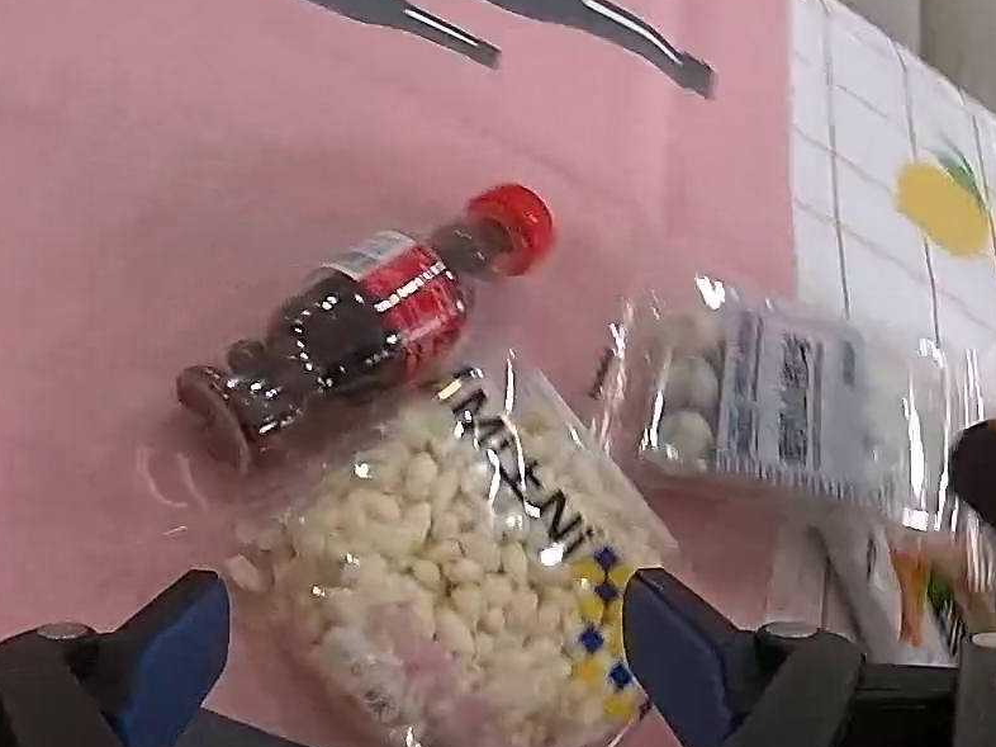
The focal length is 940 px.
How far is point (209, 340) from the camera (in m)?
0.203
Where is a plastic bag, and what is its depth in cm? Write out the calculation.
Pixel: (453, 572)
Opposite edges: (363, 446), (611, 746)
Span in the image = √((611 − 363)² + (746 − 446)²) = 389 px
True span ≈ 7.8 cm
Depth = focal length × true span / span in the image = 940 × 7.8 / 389 = 18.8 cm
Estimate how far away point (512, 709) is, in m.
0.170
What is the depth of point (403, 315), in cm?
19.2
